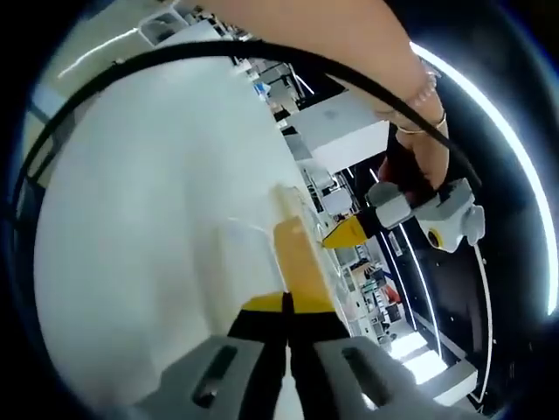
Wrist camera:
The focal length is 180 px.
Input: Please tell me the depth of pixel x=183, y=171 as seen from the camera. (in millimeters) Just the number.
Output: 175
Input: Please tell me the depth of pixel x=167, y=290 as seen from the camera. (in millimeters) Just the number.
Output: 102
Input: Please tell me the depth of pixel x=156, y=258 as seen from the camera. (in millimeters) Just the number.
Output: 106
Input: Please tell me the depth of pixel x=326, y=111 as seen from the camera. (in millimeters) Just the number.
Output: 3138
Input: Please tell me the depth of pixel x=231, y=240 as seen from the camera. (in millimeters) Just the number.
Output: 212
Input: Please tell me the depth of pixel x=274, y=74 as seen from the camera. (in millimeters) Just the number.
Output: 5190
